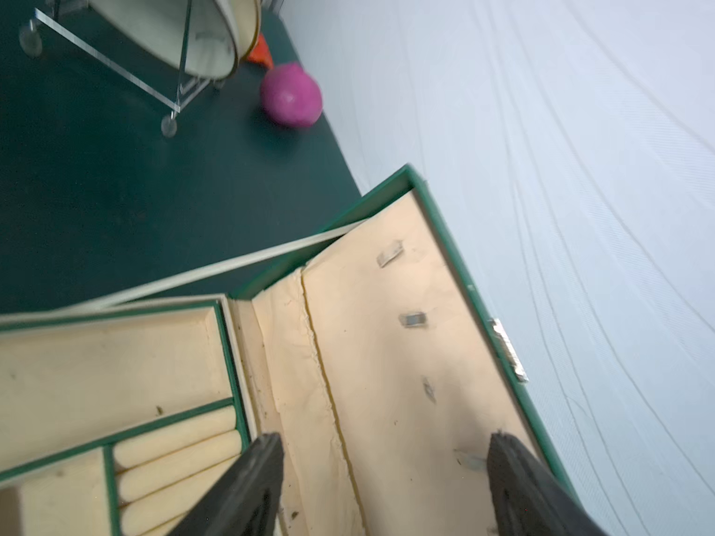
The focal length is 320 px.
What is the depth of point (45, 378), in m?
0.165
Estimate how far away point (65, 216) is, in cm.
24.9
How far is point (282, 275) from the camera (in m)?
0.239
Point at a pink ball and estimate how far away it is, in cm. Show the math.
Position in the image: (291, 95)
Edge pixels: (261, 101), (320, 91)
Span in pixels = sqrt((320 - 261)**2 + (101 - 91)**2) = 60 px
Actual span ~ 8.3 cm
Distance from the camera = focal length * actual span / span in pixels = 320 * 8.3 / 60 = 44.3 cm
